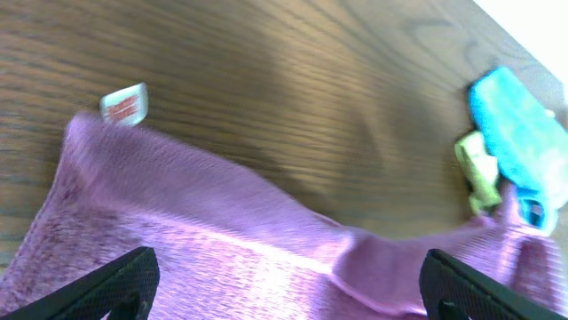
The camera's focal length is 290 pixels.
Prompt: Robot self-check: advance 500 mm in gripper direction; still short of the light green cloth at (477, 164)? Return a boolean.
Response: false

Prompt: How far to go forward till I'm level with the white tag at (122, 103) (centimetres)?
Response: Estimated 6.6 cm.

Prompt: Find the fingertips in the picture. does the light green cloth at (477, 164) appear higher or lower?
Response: The light green cloth at (477, 164) is higher in the picture.

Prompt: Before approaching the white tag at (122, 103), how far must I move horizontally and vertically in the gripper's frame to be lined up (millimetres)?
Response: It's 79 mm left and 36 mm up in the gripper's frame.

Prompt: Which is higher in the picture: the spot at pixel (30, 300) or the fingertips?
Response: In the picture, the fingertips appear higher than the spot at pixel (30, 300).

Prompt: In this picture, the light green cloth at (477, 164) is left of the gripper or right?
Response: Right!

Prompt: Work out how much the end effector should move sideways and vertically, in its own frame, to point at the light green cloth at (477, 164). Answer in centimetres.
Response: It's 22.0 cm right and 7.6 cm down.

